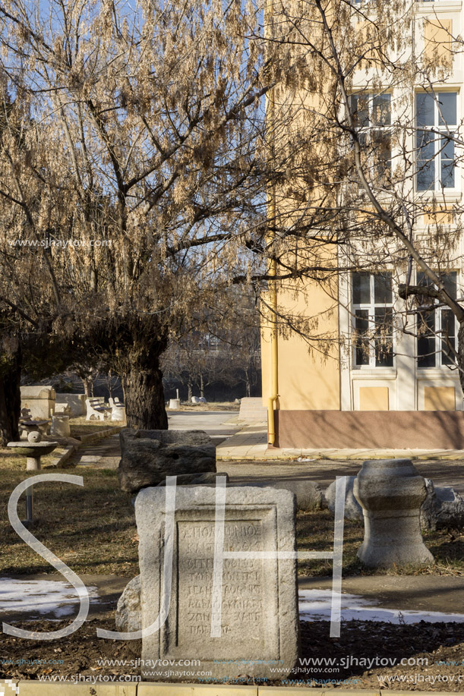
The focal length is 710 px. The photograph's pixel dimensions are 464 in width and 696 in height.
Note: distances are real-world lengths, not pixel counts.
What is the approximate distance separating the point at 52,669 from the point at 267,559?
1.24 meters

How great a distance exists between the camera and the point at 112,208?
909 cm

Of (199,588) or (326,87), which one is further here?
(326,87)

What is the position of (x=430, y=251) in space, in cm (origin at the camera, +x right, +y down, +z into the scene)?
(214, -104, 761)

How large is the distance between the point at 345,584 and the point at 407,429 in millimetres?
9638

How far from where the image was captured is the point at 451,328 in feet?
47.9

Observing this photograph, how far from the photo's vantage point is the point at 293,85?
7879 millimetres

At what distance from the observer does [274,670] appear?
3.58 metres

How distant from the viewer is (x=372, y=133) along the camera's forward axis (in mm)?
7859

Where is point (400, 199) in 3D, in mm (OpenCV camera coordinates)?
(1226, -1077, 5141)

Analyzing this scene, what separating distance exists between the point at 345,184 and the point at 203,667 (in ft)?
21.2

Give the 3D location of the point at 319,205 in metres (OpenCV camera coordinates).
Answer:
(1.12, -1.83, 9.04)

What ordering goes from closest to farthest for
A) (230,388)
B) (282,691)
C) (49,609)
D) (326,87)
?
(282,691)
(49,609)
(326,87)
(230,388)

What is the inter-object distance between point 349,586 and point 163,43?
636cm

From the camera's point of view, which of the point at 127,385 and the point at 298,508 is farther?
the point at 127,385

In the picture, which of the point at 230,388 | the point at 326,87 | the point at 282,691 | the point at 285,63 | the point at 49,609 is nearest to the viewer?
the point at 282,691

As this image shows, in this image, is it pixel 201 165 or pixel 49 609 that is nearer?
pixel 49 609

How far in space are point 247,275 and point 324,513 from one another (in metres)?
3.08

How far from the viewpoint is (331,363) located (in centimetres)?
1502

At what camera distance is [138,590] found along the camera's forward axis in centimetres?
424

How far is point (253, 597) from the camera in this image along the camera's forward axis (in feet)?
12.0

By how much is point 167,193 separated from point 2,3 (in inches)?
127

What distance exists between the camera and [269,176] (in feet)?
28.2
